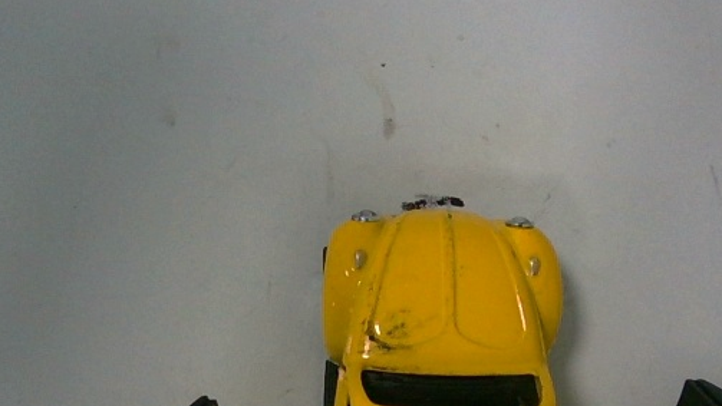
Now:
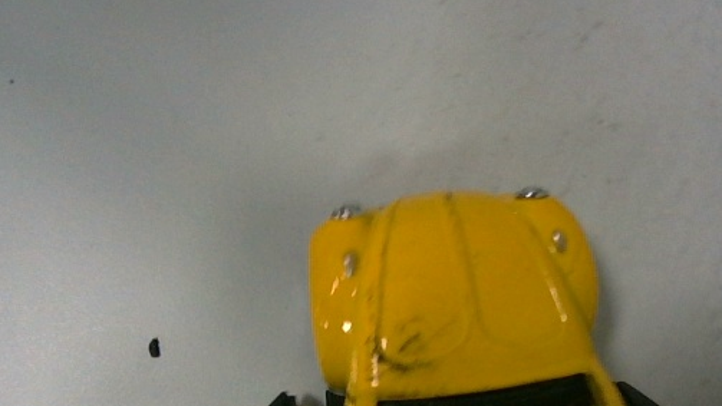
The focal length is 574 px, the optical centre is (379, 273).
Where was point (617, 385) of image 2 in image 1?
on the gripper
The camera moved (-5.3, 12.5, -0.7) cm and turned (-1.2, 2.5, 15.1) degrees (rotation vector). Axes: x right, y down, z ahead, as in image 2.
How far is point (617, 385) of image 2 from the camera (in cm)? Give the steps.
Match in image 1: it moves with the camera, so can't triangulate
Depth ≈ 9.6 cm
